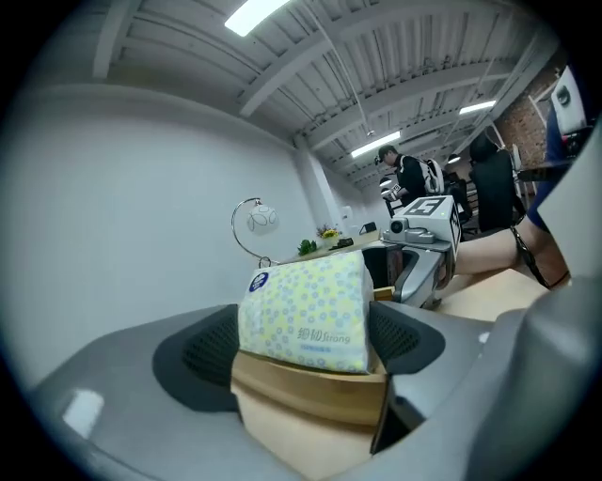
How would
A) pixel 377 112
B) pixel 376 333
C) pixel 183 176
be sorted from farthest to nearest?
pixel 377 112 → pixel 183 176 → pixel 376 333

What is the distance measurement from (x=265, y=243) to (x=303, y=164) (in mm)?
1849

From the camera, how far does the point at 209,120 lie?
1.184 meters

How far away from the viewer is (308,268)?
125 millimetres

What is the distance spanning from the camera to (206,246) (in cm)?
100.7

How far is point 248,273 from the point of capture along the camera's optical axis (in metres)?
1.251

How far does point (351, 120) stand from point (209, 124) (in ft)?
7.728

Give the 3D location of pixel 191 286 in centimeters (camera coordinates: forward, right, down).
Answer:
(84.4, -81.3, 36.3)

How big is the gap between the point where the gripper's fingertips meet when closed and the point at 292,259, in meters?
1.458

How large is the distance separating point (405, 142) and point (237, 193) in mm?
4855

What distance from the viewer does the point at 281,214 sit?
1.847 meters

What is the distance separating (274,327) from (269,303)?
0.021 m

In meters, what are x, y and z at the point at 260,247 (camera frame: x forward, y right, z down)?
(1.429, -0.449, 0.116)

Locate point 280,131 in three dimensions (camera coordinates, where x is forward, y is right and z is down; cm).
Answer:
(222.2, -41.4, -191.9)

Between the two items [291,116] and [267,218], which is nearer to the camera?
[267,218]

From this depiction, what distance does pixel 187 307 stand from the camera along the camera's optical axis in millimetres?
777

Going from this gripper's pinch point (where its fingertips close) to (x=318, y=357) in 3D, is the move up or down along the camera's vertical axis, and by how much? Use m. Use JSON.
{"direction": "down", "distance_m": 0.027}

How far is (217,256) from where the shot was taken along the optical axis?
1.064 m

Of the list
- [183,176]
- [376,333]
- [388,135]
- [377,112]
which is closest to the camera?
[376,333]

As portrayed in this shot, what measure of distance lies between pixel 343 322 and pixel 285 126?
310.2 centimetres

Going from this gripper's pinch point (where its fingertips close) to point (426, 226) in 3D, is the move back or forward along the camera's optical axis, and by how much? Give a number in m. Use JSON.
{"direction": "forward", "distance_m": 0.044}

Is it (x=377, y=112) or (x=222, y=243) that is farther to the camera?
(x=377, y=112)

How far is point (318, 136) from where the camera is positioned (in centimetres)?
254.6

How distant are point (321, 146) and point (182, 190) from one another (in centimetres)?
270.1

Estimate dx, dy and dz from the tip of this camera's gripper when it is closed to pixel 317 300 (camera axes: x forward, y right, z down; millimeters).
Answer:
(-10, 2, -6)

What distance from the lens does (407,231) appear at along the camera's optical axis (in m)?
0.171

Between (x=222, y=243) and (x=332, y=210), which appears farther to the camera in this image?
(x=332, y=210)
